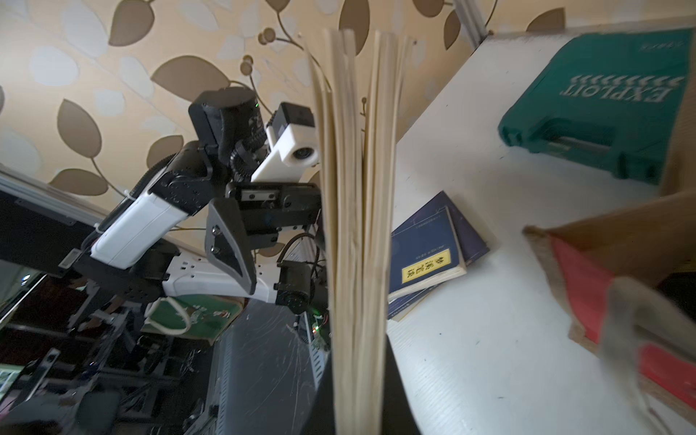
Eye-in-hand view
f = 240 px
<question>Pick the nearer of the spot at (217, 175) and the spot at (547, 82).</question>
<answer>The spot at (217, 175)</answer>
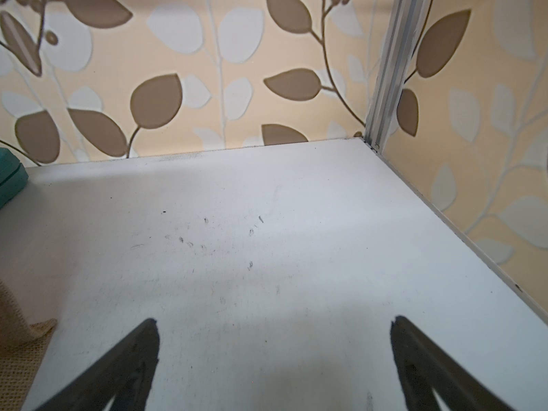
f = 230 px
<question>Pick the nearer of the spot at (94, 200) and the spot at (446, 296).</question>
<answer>The spot at (446, 296)</answer>
